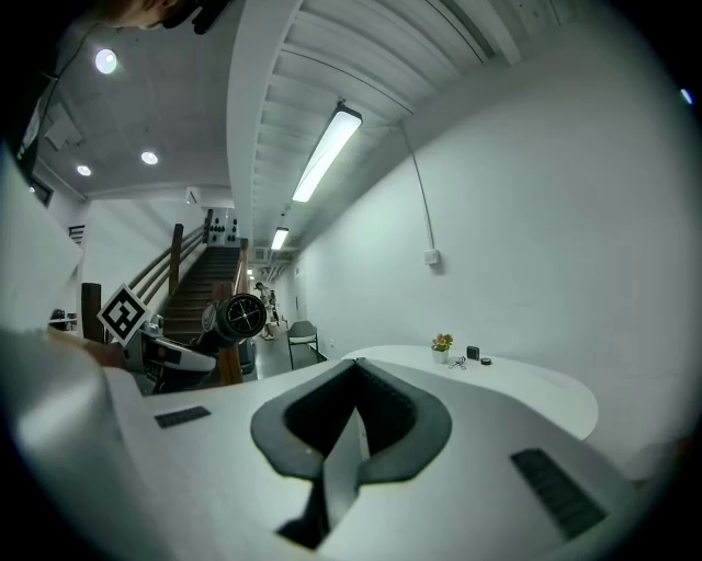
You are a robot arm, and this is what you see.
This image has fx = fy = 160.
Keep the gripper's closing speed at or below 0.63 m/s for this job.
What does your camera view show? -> It shows a white-walled indoor space seen over a gripper, with a white table holding a potted plant on the right and a staircase on the left.
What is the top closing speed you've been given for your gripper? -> 0.63 m/s
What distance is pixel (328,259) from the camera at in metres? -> 2.38 metres
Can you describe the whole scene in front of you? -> A gripper with dark jaws fills the lower part of the wide-angle view, and behind it a white table with rounded ends stands by a plain white wall, holding a potted plant and a few small dark items. On the left there is a staircase with wooden railings, along with a black-and-white square marker and some dark equipment. Further back is a chair, and long ceiling lights run overhead.
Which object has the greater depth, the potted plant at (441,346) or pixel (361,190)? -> pixel (361,190)
